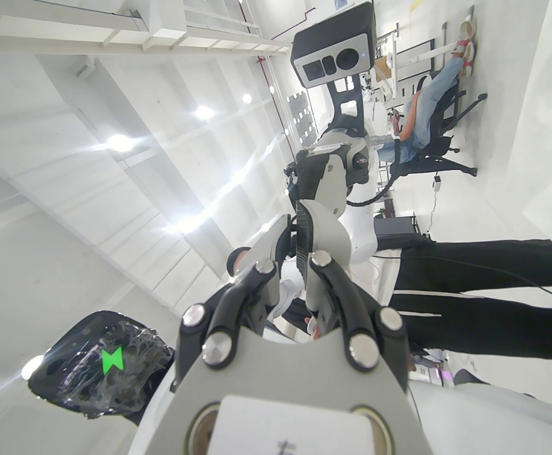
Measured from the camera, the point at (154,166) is 4.09 m away.
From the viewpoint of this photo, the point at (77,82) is 3.42 m away.
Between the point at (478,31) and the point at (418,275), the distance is 2.40 m.
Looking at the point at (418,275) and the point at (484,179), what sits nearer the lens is the point at (418,275).
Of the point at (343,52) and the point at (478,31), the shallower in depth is the point at (343,52).
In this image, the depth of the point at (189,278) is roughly 4.49 m.
